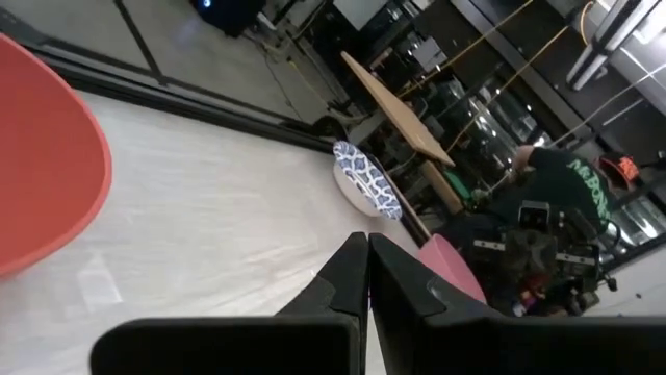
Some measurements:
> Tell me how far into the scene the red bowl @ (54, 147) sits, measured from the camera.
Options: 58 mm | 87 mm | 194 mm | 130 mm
194 mm
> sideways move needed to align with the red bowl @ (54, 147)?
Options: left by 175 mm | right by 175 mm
left by 175 mm
